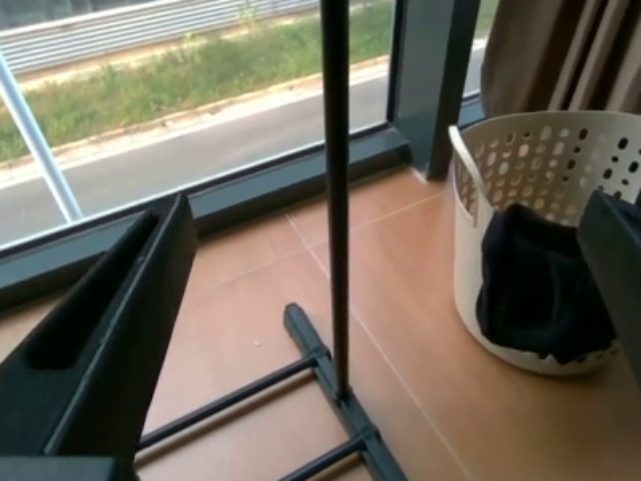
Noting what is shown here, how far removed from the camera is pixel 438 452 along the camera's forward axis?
0.828 meters

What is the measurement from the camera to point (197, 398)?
35.97 inches

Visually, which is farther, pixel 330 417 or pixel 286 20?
pixel 286 20

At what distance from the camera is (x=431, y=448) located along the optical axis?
83.5 cm

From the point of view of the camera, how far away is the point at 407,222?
121.2 centimetres

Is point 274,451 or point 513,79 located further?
point 513,79

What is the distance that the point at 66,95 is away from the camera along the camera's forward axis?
43.28 inches

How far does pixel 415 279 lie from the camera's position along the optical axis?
1.084 metres

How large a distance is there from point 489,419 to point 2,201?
1.074 metres

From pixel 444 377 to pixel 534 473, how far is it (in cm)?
20.6

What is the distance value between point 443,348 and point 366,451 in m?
0.254

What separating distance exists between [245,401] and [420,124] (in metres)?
0.783

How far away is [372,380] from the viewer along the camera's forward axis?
922mm

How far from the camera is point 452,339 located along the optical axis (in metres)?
0.974

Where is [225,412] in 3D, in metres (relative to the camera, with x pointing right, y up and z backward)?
(-0.158, -0.290, -0.892)

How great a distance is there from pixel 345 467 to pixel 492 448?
24.1cm

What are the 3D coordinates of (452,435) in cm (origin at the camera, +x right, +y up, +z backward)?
(21.8, -31.9, -84.5)

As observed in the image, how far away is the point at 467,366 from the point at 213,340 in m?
0.467

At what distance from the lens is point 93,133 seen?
117.6 centimetres

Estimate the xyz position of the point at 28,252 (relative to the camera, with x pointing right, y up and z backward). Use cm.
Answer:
(-60.4, -2.4, -111.7)
